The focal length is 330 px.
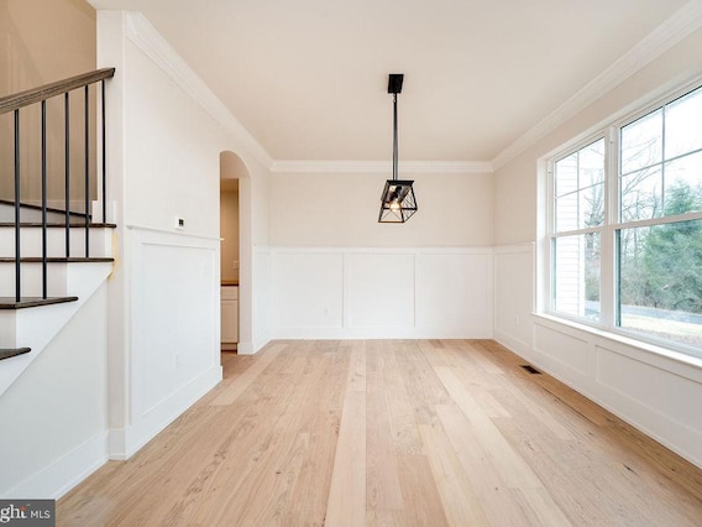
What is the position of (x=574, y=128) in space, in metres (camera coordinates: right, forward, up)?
(2.12, 3.07, 1.29)

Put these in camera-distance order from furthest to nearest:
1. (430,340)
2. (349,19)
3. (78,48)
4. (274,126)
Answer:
(430,340)
(274,126)
(78,48)
(349,19)

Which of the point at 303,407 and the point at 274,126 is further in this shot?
the point at 274,126

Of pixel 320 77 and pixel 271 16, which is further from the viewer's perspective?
pixel 320 77

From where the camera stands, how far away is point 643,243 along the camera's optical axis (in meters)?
2.40

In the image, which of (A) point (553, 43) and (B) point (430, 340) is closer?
(A) point (553, 43)

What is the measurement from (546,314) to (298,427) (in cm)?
296

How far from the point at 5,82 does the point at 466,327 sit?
214 inches

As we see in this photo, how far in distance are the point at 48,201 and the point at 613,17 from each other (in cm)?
397

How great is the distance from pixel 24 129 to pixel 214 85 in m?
1.37

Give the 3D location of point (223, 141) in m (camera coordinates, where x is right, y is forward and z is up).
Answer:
(-1.28, 3.44, 1.23)

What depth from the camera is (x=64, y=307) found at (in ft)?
5.69

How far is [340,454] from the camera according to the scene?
81.3 inches

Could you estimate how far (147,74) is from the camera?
2297mm

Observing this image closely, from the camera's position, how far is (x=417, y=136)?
3920 millimetres

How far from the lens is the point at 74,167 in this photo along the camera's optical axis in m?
2.52

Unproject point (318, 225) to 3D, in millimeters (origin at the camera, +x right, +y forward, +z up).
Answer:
(-484, 5130, 577)

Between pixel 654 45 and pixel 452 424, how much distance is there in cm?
292

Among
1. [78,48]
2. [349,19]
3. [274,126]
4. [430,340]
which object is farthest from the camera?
[430,340]

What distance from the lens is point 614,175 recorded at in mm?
2663

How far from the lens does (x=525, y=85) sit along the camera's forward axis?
2.77 meters

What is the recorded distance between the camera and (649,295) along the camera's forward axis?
7.68 ft

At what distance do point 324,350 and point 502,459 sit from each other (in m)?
2.77
